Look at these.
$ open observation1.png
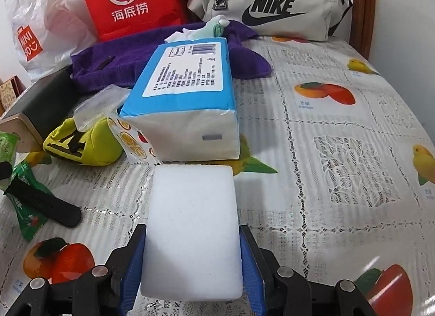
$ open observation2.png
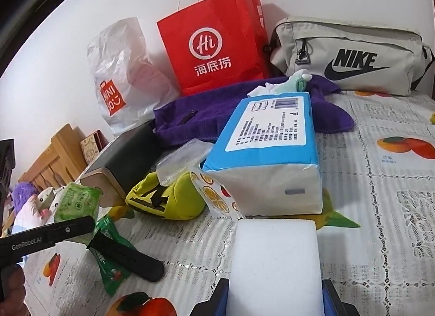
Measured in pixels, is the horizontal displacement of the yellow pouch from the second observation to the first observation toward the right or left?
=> left
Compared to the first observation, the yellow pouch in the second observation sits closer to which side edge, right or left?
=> right
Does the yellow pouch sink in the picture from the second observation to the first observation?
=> no
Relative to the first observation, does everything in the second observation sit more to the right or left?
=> right
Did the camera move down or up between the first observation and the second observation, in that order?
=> up
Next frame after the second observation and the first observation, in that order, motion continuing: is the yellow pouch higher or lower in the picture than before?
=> higher
